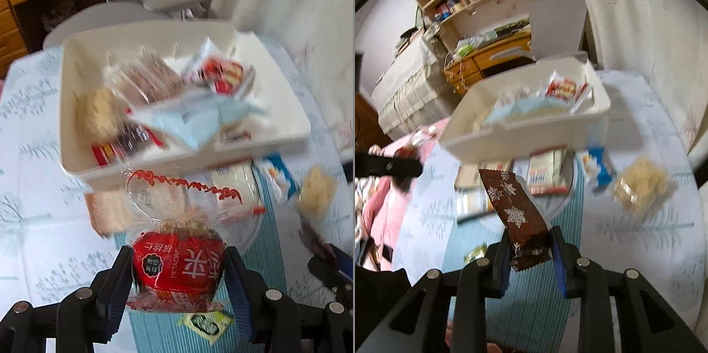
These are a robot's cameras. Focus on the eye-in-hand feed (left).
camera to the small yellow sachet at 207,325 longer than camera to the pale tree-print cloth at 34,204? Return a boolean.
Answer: False
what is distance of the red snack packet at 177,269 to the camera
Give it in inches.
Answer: Around 3.7 in.
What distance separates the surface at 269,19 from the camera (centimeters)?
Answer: Around 42.6 cm.
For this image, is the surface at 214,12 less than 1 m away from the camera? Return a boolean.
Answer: True
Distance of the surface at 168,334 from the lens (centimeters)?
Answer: Around 23.5 cm.
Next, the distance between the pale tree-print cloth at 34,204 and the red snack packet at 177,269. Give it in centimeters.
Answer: Around 27.0 cm.
